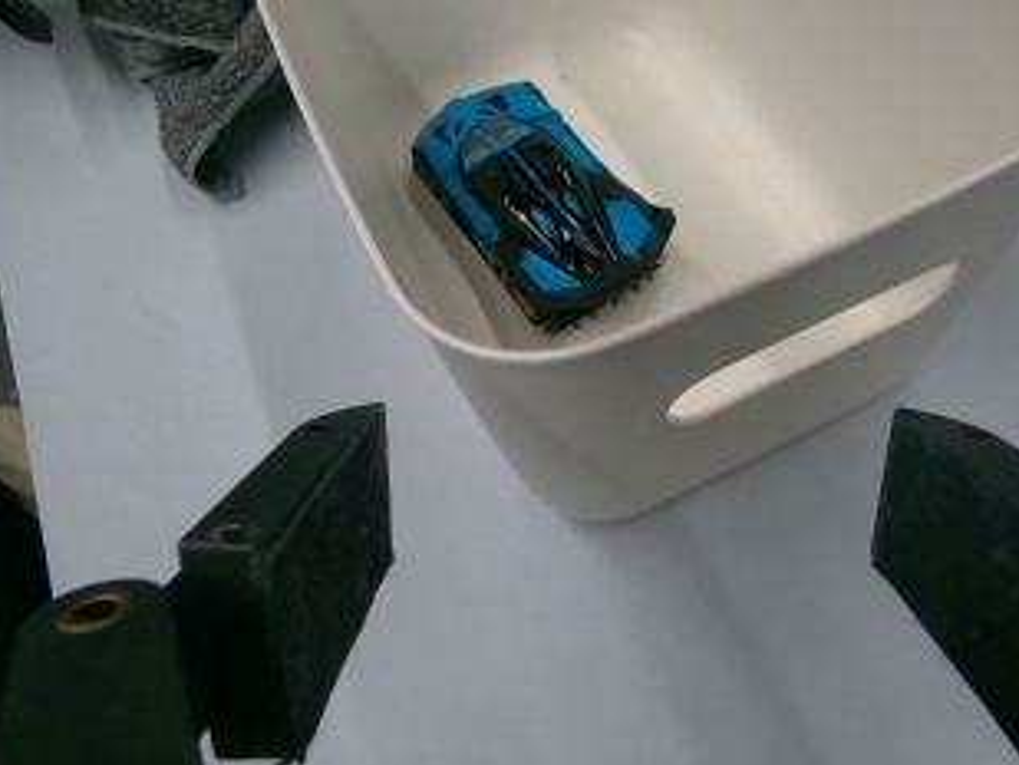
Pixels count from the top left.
In the real world, how wide is the blue toy car at pixel [542, 206]? (in cm) 6.8
Camera distance of the blue toy car at pixel [542, 206]? (in cm) 29.3
